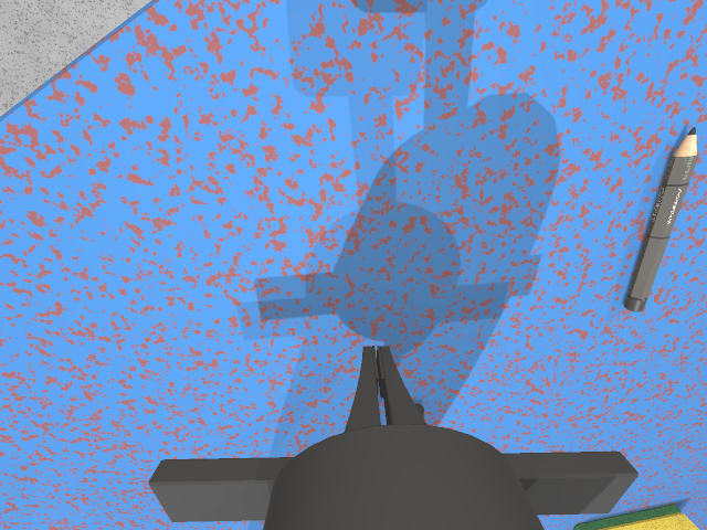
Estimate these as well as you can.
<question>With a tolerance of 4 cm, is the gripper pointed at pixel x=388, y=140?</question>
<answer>No</answer>
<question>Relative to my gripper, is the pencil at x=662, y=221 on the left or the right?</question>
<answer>right</answer>
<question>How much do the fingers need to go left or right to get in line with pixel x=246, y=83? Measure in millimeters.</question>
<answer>left: 44</answer>
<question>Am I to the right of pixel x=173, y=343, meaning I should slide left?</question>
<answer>Yes</answer>
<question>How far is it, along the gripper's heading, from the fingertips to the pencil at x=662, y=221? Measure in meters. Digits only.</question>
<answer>0.023</answer>
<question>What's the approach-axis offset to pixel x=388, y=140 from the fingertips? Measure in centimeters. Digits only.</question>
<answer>1.7</answer>
